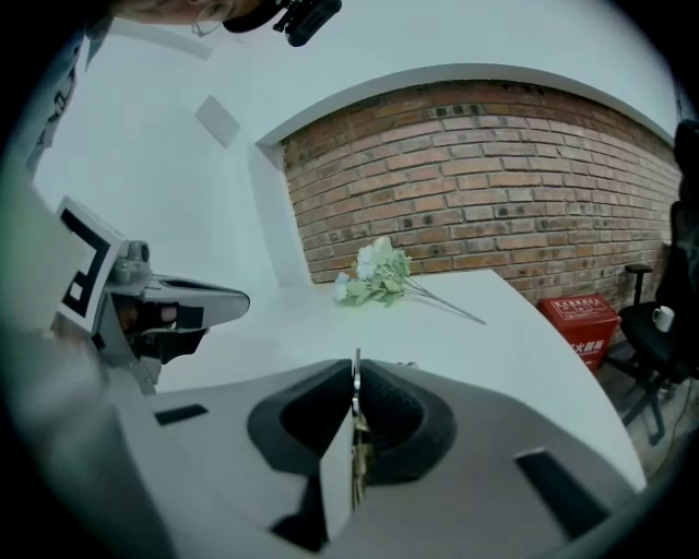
| front-most of the point at (315, 298), the point at (250, 285) | point at (315, 298) |
| shallower of the point at (438, 321) and the point at (235, 169) | point at (438, 321) |
| the point at (323, 346) depth (mm) | 247 |
| measured depth of the point at (200, 272) (mm) | 492 |
| distance from camera to the point at (388, 333) (mm) | 243 |
| line length the point at (438, 321) to the point at (388, 333) (mm) | 82 |
